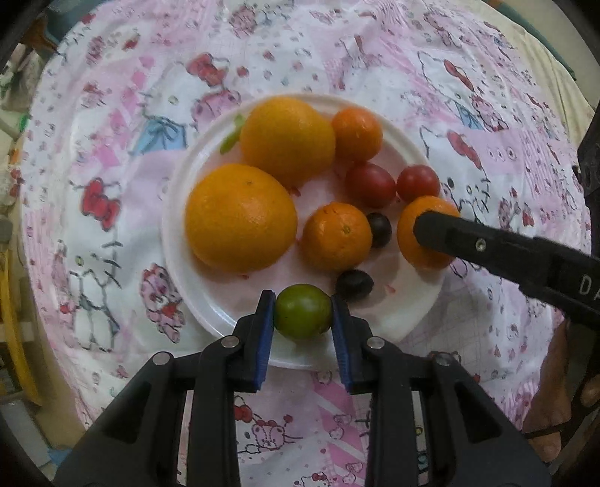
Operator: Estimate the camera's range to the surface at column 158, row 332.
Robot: 4.9 inches
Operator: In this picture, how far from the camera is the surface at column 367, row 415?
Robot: 5.3 inches
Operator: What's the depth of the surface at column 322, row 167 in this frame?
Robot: 5.6 inches
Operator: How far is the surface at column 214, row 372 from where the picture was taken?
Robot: 2.4 inches
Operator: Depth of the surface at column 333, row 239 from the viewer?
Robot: 5.1 inches
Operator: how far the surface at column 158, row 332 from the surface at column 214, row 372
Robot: 3.7 inches
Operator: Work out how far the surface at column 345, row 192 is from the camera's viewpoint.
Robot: 6.5 inches
